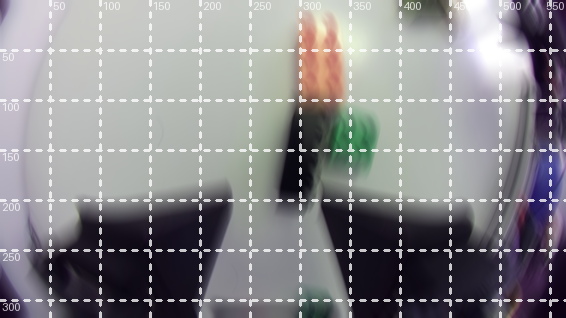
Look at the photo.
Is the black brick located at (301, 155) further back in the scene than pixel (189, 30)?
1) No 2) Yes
1
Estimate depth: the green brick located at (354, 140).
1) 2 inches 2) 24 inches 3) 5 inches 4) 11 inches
3
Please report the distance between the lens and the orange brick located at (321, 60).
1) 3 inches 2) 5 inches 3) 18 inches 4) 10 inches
2
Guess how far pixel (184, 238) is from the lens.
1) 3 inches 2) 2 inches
1
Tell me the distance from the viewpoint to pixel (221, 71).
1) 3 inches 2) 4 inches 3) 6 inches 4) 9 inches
3
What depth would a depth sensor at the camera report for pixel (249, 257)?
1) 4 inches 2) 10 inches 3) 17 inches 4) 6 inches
4
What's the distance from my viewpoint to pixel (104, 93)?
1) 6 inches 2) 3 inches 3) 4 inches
1
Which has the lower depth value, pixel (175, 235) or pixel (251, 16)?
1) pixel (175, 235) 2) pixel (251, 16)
1
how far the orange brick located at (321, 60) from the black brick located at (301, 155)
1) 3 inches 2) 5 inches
1
